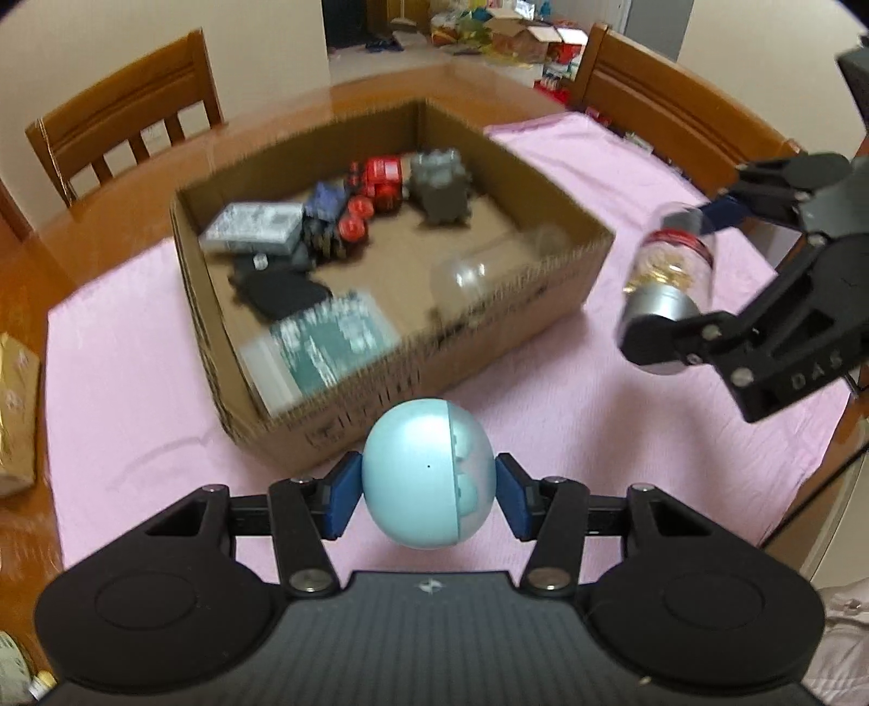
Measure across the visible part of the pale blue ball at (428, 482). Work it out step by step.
True size ≈ 5.6 cm
Edges: (426, 399), (431, 549)
Size in the image = √((431 − 426)² + (549 − 399)²) = 150 px
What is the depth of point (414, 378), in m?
0.213
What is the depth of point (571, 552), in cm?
6.7
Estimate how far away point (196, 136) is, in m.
0.441
